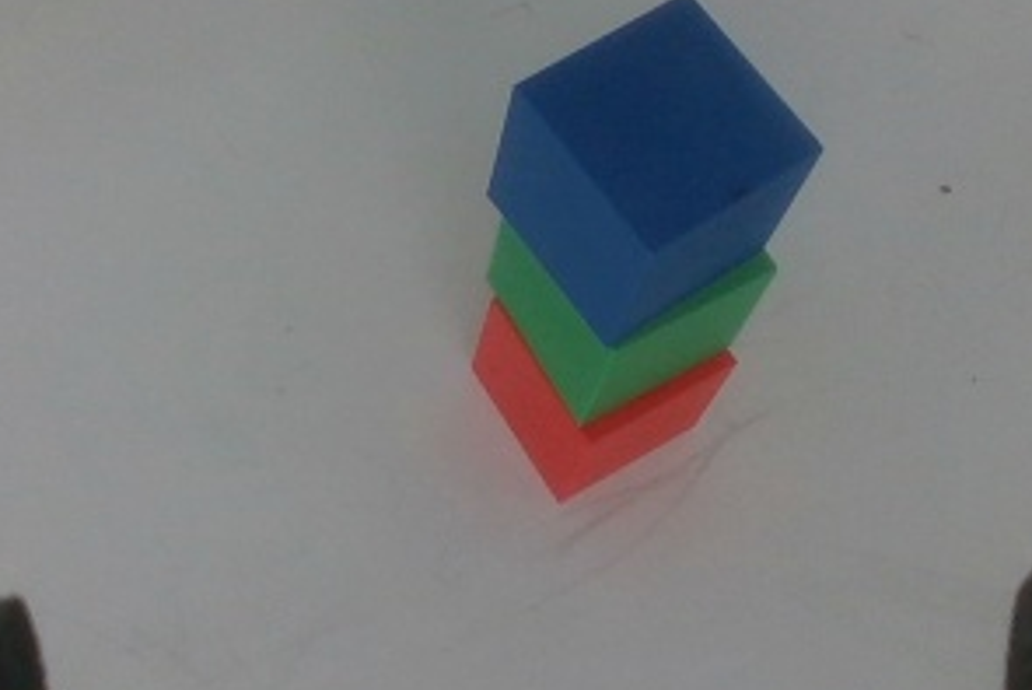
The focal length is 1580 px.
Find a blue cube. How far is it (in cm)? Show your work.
Position in the image: (655, 148)
Edges: (534, 249), (758, 76)
Apparent size = sqrt((758 - 534)**2 + (249 - 76)**2) = 283 px
True size ~ 6.6 cm
Distance = focal length * true size / apparent size = 1580 * 6.6 / 283 = 36.8 cm
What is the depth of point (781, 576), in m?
0.465
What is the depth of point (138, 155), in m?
0.517
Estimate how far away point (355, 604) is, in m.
0.450
